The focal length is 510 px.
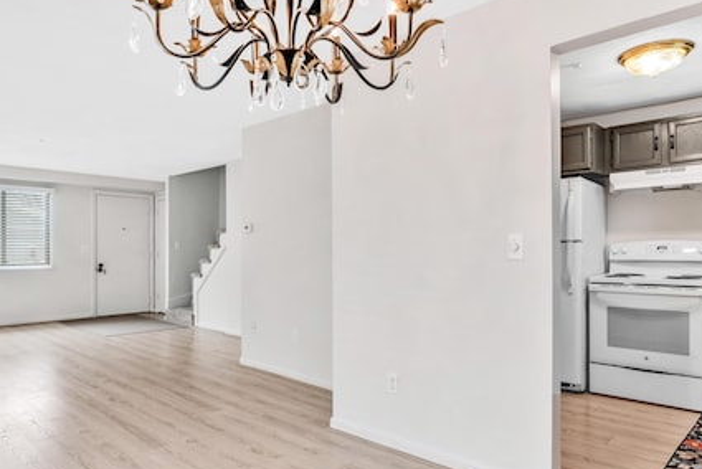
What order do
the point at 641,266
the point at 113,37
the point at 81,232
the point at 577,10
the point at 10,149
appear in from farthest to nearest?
1. the point at 81,232
2. the point at 10,149
3. the point at 641,266
4. the point at 113,37
5. the point at 577,10

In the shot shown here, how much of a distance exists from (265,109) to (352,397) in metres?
2.59

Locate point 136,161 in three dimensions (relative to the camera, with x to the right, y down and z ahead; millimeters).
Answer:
(-2836, -958, 6649)

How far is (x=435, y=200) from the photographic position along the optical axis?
2.78 m

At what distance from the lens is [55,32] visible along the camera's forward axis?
111 inches

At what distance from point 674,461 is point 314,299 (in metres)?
2.70

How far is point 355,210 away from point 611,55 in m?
1.84

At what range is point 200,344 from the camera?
19.9 ft

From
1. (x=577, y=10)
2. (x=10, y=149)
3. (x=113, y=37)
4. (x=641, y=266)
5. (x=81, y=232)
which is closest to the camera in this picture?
(x=577, y=10)

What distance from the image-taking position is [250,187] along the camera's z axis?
4962 mm

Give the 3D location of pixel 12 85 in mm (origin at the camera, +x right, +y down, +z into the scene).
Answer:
(-2442, -1071, 3630)

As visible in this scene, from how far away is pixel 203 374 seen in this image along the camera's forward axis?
4.63 m

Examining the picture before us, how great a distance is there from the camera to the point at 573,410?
146 inches

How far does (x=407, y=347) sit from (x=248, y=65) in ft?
5.76

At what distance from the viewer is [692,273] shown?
163 inches

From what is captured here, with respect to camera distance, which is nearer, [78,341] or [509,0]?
[509,0]

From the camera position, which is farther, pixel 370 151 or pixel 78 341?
pixel 78 341

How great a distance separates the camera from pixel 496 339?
2510mm

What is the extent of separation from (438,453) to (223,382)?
7.52 ft

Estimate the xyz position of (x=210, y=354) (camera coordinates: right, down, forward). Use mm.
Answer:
(-1562, 1333, 5508)

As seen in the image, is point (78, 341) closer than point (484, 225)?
No

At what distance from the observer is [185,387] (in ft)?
13.7

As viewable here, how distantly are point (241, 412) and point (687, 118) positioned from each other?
4019 millimetres
